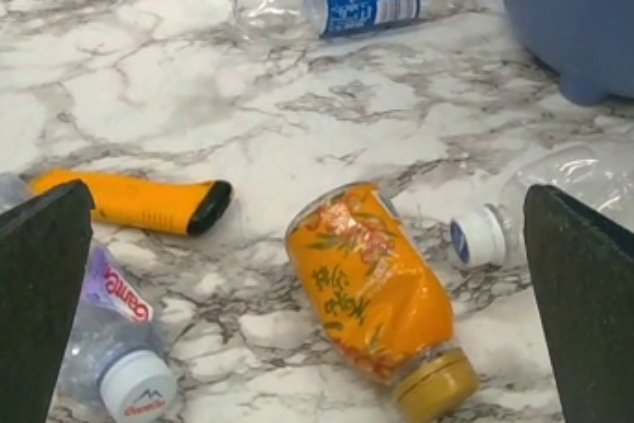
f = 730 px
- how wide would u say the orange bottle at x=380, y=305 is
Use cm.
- 5.9 cm
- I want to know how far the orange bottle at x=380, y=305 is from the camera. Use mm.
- 352 mm
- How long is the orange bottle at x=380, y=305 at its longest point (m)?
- 0.117 m
